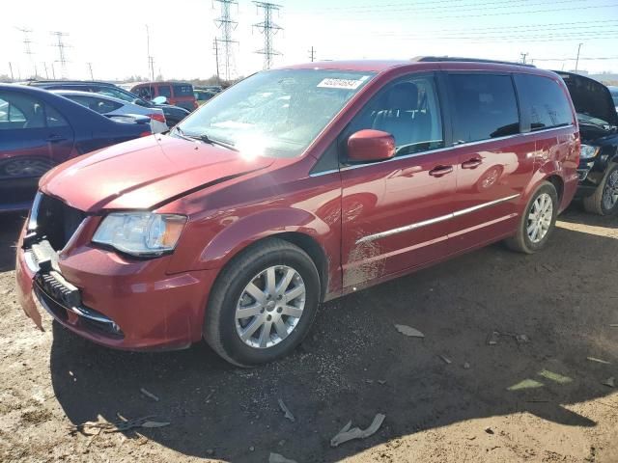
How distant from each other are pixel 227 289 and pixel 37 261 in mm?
1132

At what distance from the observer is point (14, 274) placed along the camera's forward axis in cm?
419

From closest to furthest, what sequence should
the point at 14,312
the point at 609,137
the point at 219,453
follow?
the point at 219,453 < the point at 14,312 < the point at 609,137

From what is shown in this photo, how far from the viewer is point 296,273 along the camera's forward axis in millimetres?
3004

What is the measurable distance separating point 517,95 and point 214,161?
3045mm

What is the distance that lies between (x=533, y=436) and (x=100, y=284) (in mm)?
2310

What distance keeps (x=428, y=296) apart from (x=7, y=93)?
4710 millimetres

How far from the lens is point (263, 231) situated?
9.04 feet

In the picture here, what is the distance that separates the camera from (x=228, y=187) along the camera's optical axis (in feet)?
8.87

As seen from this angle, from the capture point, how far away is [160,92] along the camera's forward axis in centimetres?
2109

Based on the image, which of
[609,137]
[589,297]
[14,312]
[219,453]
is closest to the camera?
[219,453]

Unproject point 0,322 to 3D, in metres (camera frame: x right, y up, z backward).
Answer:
(-2.11, -0.63, -3.42)

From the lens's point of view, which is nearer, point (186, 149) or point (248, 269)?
point (248, 269)

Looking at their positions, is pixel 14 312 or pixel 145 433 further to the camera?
pixel 14 312

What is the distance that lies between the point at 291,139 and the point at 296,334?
4.05ft

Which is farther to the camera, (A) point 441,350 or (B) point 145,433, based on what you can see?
(A) point 441,350

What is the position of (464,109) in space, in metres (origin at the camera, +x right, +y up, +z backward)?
(1.23, 0.97, -3.95)

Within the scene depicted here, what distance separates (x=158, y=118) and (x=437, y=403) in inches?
223

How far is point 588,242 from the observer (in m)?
5.67

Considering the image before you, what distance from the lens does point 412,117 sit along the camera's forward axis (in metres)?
3.62

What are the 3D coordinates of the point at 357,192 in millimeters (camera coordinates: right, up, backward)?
(311, 249, -3182)

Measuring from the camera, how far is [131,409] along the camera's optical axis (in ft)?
8.57

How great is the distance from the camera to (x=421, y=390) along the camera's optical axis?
287 centimetres
